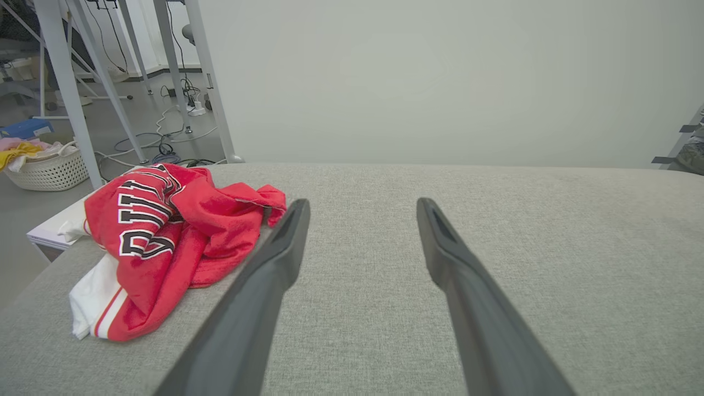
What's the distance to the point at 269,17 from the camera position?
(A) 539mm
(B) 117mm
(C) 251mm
A
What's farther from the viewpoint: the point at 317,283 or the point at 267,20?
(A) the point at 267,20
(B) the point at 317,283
A
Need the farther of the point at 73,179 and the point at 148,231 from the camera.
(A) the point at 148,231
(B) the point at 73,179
B
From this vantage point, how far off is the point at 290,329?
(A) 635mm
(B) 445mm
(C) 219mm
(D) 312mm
C
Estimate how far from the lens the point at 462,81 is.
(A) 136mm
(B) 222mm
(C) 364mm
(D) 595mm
D
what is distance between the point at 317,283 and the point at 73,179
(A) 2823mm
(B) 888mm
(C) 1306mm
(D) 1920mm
C
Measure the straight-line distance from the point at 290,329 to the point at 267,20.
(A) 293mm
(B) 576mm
B
